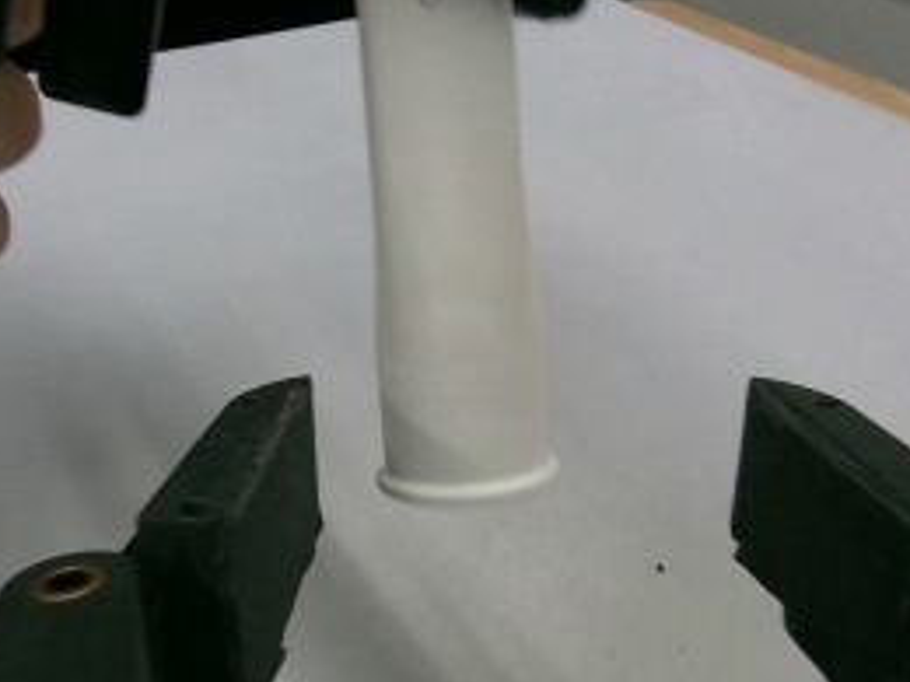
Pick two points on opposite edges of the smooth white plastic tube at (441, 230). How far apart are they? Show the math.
Physical span ≈ 2.0 cm
Opposite edges: (378, 234), (528, 226)
Span in the image = √((528 - 378)² + (234 - 226)²) = 150 px
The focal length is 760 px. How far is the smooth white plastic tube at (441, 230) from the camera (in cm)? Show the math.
Distance from the camera = focal length · physical span / span in the image = 760 · 2.0 / 150 = 10.1 cm
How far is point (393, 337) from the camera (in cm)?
10.5
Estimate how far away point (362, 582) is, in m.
0.17
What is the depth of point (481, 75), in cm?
9.8
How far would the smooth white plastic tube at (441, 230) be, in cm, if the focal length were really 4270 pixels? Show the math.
Distance from the camera = focal length · physical span / span in the image = 4270 · 2.0 / 150 = 56.9 cm
